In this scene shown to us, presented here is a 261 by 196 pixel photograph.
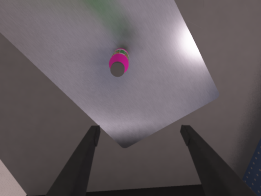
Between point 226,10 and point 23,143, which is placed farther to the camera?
point 23,143

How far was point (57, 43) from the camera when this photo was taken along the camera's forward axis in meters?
0.401

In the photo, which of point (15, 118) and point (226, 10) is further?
point (15, 118)

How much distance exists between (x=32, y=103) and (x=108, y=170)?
0.447 meters

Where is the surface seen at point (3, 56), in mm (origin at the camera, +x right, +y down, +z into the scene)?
(-385, -125, 418)

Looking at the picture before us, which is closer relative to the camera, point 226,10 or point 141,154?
point 226,10

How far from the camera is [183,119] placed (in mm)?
534

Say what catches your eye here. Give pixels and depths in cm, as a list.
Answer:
- bottle (118,59): 30.3 cm

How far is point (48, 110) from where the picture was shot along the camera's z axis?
507 mm

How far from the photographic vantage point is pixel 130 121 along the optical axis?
533 millimetres

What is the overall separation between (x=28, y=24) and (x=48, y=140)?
429mm

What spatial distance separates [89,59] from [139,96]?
0.204 m

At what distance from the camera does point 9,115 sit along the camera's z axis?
0.514 metres

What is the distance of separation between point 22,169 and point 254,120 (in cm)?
103.1

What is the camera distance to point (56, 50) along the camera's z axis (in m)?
0.411

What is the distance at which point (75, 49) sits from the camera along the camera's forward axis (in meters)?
0.410

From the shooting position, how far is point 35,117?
1.702 feet

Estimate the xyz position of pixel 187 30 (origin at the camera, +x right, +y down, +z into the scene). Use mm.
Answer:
(161, -191, 391)
